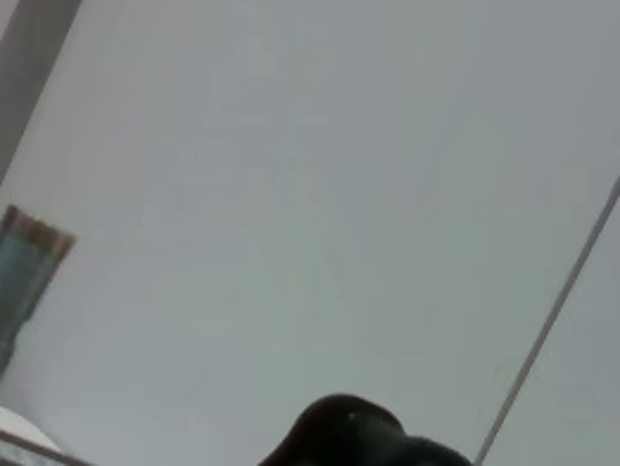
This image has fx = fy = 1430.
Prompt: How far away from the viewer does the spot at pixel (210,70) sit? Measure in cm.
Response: Roughly 79 cm.

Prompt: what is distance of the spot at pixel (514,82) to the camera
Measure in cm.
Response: Roughly 63 cm.

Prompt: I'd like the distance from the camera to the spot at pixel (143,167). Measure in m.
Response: Roughly 0.81 m.

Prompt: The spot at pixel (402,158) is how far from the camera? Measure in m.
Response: Roughly 0.66 m.

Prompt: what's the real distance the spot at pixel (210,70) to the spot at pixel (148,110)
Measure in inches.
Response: Roughly 2 in.

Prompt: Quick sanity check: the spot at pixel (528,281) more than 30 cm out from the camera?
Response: Yes.

